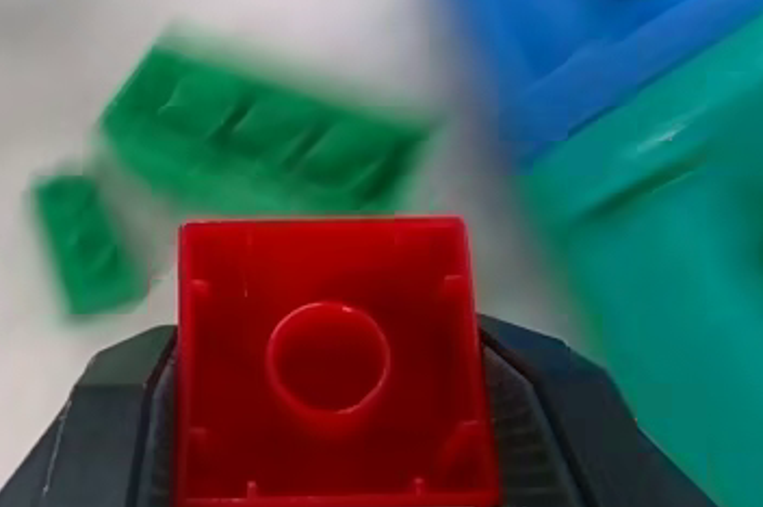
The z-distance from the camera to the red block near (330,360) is 9 centimeters.
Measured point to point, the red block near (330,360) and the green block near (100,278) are 11 centimeters apart.
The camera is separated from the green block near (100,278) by 19 centimeters.
